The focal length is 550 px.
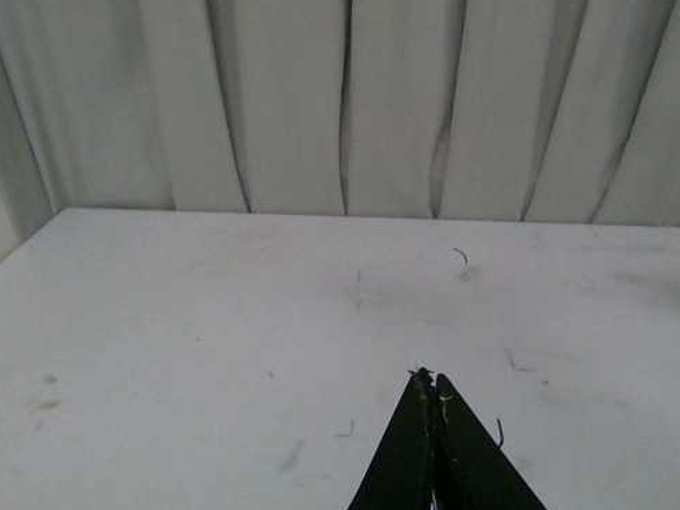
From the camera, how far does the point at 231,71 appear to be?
604 millimetres

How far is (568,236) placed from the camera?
2.192ft

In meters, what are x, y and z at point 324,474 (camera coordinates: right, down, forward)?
(-0.010, 0.153, 0.385)

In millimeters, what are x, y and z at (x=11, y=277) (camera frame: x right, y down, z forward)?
(-349, 24, 605)

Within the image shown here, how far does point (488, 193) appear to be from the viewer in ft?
2.192

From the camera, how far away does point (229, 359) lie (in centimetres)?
49.0

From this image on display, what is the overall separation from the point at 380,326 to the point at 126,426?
0.232 m

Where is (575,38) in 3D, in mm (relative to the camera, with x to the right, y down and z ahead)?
(243, -224, 554)

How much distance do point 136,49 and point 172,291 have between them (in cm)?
26.2

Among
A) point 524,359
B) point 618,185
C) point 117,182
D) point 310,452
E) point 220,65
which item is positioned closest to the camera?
point 310,452

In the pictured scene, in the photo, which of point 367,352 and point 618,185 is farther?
point 618,185

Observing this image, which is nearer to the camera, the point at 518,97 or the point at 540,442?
the point at 540,442

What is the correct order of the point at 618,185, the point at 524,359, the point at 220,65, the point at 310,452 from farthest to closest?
the point at 618,185 > the point at 220,65 > the point at 524,359 > the point at 310,452

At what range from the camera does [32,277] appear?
0.604 m

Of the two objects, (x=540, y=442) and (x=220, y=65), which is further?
(x=220, y=65)

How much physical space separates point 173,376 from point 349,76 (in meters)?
0.350

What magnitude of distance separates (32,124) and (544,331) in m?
0.609

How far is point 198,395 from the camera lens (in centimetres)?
45.2

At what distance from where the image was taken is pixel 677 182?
0.628 metres

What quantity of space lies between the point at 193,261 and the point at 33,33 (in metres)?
0.288

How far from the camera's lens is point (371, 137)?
63.3 cm

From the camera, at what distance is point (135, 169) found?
27.29 inches

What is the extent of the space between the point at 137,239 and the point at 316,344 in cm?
28.9
